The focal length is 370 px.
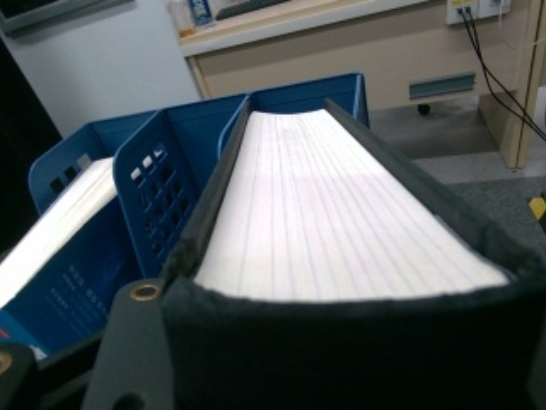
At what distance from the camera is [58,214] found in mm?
268

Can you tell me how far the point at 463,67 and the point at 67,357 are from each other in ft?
4.81

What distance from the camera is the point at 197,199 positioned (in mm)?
354

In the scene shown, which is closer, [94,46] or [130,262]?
[130,262]

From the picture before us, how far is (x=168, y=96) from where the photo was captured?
60.72 inches

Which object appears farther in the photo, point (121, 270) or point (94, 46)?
point (94, 46)

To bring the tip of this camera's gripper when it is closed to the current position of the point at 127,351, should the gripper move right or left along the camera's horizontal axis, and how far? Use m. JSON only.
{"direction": "left", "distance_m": 0.033}

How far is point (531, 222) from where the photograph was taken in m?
1.25

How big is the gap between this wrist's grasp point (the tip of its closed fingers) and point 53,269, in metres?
0.19

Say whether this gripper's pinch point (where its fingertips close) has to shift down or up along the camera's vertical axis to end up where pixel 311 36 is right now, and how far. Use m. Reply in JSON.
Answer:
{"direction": "up", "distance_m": 0.596}

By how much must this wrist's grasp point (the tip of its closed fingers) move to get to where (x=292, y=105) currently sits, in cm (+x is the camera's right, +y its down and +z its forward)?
(0.8, -8.3, 17.1)

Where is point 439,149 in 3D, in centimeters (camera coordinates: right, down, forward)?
(75.4, -25.2, 168.6)

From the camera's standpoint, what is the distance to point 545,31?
1148 mm

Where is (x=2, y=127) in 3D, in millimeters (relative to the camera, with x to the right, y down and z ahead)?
(-1023, -294, 1378)

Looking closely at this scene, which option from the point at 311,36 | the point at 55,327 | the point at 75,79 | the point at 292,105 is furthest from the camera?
the point at 75,79

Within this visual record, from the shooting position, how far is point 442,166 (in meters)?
1.59

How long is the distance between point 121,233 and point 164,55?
1.34 meters

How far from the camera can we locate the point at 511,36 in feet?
3.88

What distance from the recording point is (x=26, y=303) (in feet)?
0.69

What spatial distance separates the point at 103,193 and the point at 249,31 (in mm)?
1189

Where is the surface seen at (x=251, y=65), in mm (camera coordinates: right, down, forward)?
(-81, -528, 1403)

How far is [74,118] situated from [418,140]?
161.1 cm

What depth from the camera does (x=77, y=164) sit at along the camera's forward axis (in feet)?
1.07

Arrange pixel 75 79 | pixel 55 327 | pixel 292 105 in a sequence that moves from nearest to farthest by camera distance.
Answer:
pixel 55 327, pixel 292 105, pixel 75 79

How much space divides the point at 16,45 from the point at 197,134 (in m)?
1.67

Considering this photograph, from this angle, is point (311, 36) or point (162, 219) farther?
point (311, 36)

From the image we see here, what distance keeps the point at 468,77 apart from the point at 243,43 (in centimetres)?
80.2
